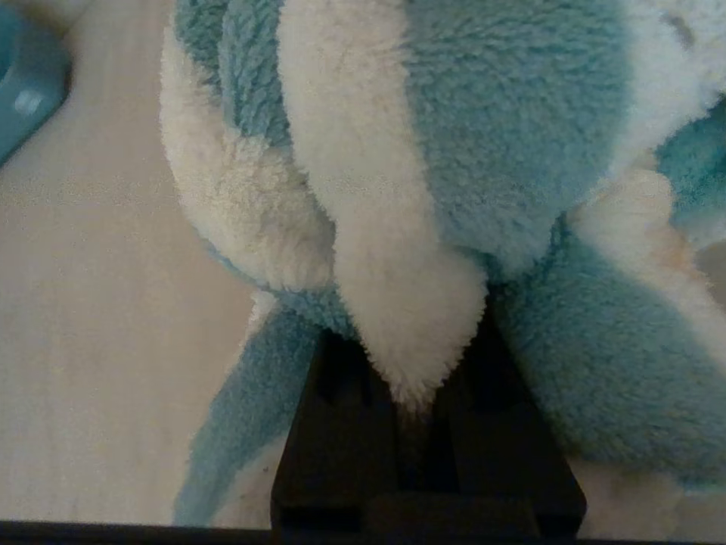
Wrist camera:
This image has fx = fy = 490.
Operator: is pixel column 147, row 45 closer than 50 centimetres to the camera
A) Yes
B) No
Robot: A)
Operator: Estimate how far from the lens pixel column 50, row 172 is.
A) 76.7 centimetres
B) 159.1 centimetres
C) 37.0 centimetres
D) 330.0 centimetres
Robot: C)
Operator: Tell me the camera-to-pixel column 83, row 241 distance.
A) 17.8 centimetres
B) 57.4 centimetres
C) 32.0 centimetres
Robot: C)
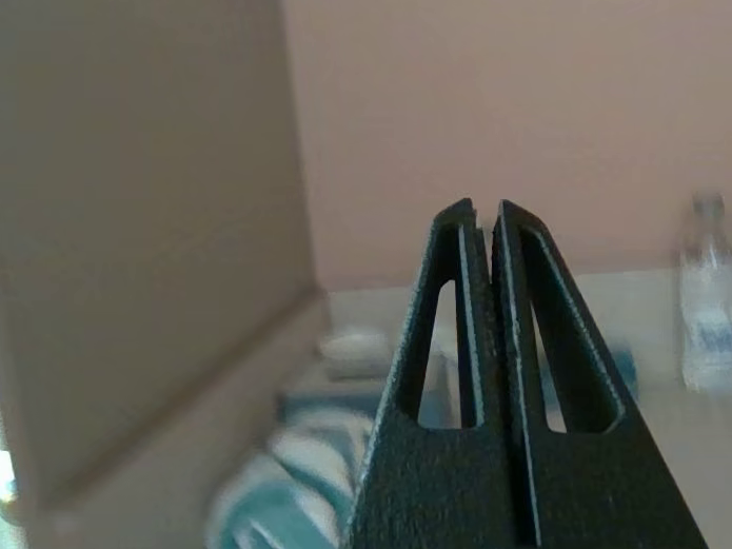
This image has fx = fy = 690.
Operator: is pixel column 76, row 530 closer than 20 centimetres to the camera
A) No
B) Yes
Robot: A)
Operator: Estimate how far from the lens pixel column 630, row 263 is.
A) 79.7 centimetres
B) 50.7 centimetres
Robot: A)
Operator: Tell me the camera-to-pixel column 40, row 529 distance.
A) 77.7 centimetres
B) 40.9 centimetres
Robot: B)
